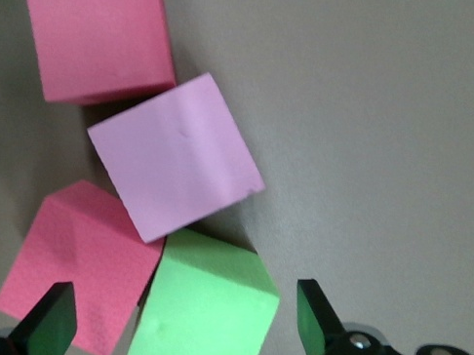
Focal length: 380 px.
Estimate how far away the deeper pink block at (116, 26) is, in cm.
16.9
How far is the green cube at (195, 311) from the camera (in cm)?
17.8
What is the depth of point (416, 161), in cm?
23.8
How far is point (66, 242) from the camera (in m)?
0.172
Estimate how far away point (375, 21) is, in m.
0.231
